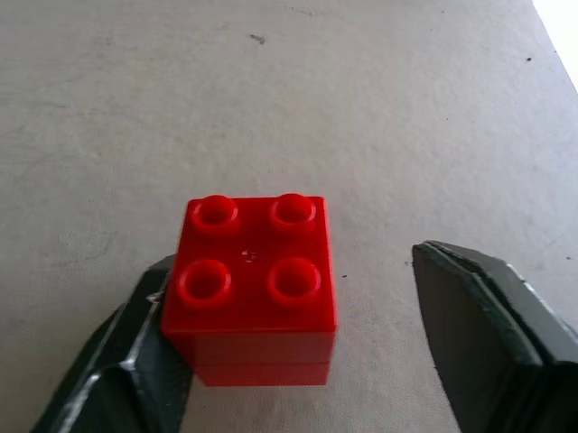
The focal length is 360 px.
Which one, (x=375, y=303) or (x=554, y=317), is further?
(x=375, y=303)

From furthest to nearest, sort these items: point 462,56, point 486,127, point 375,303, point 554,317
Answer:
point 462,56 > point 486,127 > point 375,303 > point 554,317

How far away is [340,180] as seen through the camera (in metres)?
0.132

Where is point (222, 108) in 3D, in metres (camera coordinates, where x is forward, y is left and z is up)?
(0.144, 0.024, 0.045)

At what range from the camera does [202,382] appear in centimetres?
8.8

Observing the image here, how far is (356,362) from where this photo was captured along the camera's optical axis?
0.099 metres

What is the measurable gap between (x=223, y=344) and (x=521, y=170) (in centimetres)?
14.1

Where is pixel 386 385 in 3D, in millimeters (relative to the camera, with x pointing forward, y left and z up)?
(97, -28, -46)

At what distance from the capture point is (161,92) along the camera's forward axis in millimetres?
144

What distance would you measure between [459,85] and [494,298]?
0.451ft

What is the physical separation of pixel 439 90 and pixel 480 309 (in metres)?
0.131

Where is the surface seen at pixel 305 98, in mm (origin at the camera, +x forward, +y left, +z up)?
(151, -10, 51)

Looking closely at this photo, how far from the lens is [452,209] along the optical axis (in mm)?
131

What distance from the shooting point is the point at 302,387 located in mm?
94

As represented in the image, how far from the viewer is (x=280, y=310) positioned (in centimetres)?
6.7

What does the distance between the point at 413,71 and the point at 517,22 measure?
0.305ft

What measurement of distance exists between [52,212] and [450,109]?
16.3cm

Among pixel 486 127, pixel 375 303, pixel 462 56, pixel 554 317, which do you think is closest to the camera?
pixel 554 317

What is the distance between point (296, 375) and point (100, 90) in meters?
0.130

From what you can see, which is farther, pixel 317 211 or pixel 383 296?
pixel 383 296

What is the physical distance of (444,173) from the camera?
0.458 ft

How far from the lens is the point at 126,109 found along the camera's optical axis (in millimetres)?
138

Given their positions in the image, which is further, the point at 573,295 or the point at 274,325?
the point at 573,295
